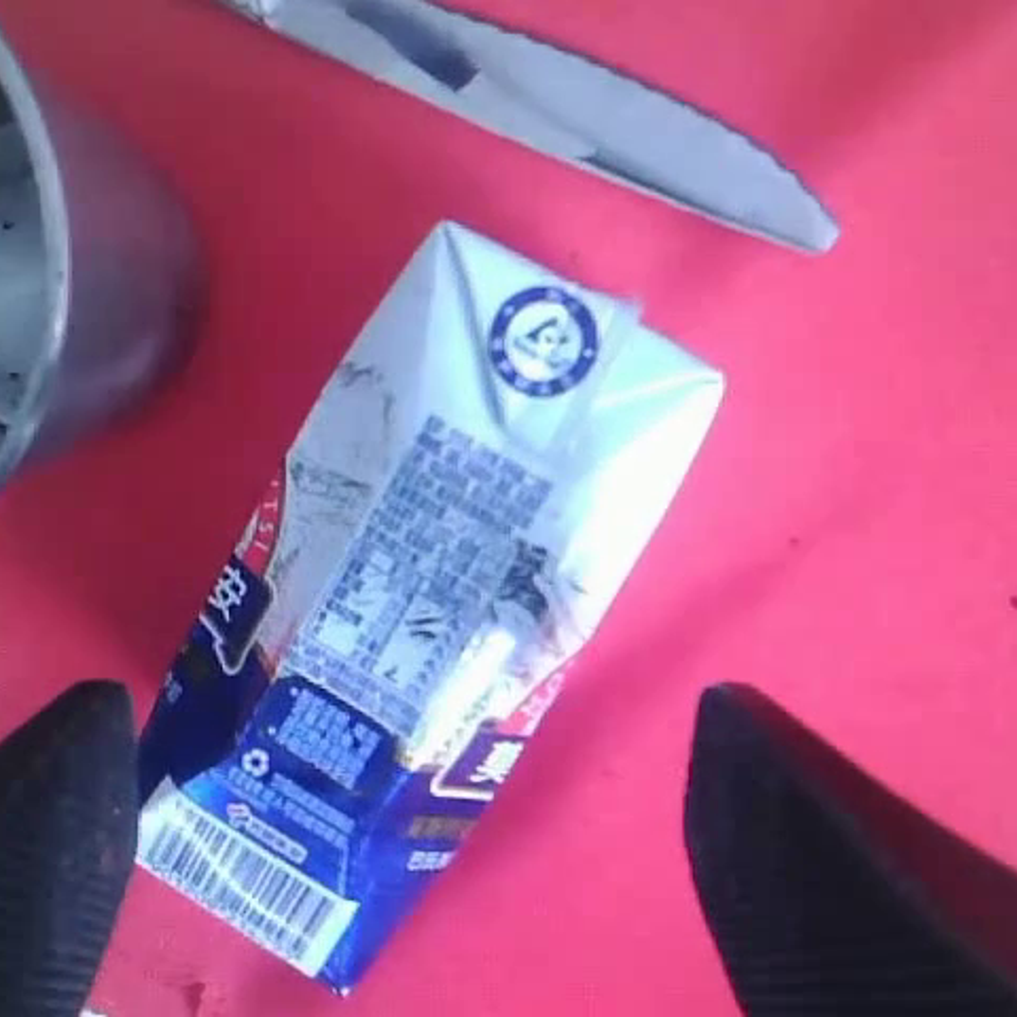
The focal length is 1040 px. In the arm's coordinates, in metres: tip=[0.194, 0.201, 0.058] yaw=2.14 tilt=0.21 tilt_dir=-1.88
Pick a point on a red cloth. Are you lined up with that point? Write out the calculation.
Red cloth: at (871, 549)
Where the gripper would land: (437, 695)
Offset right in the image ≈ 0.068 m
Offset up in the image ≈ 0.010 m
Image right, in the arm's axes = (cos(yaw), sin(yaw)) = (cos(2.14), sin(2.14)) = (-0.539, 0.842)
Image up, in the arm's axes = (-sin(yaw), cos(yaw)) = (-0.842, -0.539)
Move = offset right × image right + offset up × image up = 0.068 × (-0.539, 0.842) + 0.010 × (-0.842, -0.539) = (-0.045, 0.052) m
New position = tip + move = (0.194, 0.201) + (-0.045, 0.052) = (0.149, 0.253) m
Distance to move = √((-0.045)² + 0.052²) = 0.069 m
Lined up (within 0.02 m)? 0.069 ≥ 0.02, so no
